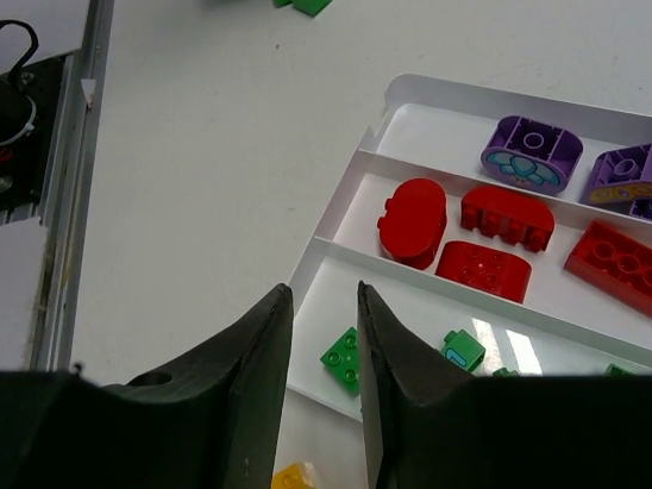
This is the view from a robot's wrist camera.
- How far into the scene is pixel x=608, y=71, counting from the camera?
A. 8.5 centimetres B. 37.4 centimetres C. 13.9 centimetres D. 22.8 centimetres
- B.
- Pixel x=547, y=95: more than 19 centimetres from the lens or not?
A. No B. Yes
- B.
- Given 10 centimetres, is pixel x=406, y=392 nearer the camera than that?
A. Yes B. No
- A.
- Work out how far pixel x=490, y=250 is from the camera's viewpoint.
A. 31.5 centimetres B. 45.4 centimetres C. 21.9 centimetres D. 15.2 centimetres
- A.
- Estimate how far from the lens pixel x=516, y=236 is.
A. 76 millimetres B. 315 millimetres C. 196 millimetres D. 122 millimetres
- B.
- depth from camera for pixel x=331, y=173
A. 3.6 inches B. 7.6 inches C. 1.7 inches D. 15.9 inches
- D.
